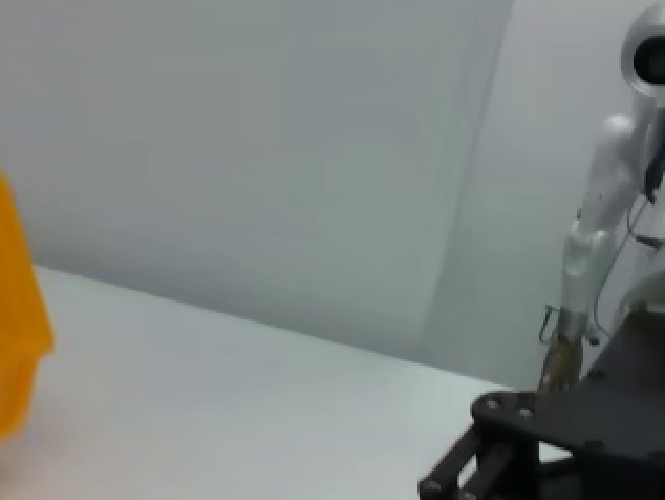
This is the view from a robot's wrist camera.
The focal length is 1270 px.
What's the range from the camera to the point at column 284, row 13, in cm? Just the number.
81.9
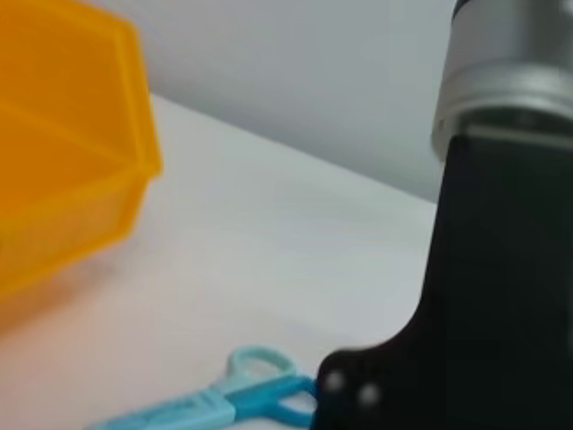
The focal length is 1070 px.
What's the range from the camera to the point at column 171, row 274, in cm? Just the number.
56.6
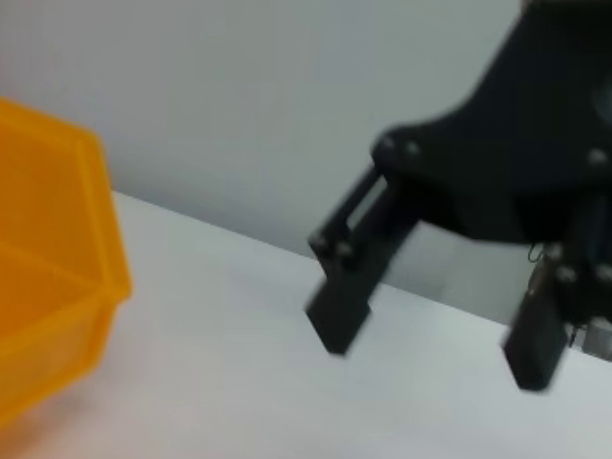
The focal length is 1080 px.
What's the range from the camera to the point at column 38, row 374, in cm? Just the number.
42.9
